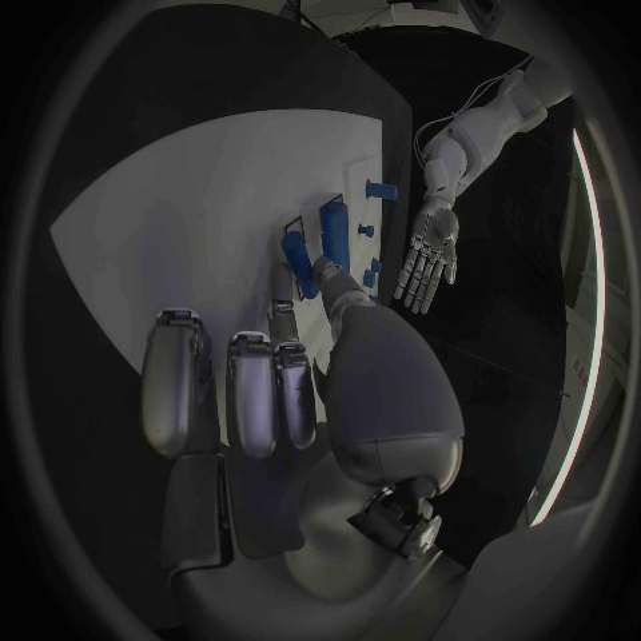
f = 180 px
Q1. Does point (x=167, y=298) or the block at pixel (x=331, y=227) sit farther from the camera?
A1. The block at pixel (x=331, y=227)

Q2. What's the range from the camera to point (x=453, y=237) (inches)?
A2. 10.7 inches

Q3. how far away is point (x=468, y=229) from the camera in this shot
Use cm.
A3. 52.8 centimetres

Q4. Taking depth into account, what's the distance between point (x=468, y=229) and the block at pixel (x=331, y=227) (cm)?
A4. 73.3 centimetres

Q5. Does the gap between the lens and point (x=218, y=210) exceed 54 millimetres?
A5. Yes

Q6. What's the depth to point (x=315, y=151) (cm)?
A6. 14.3 centimetres

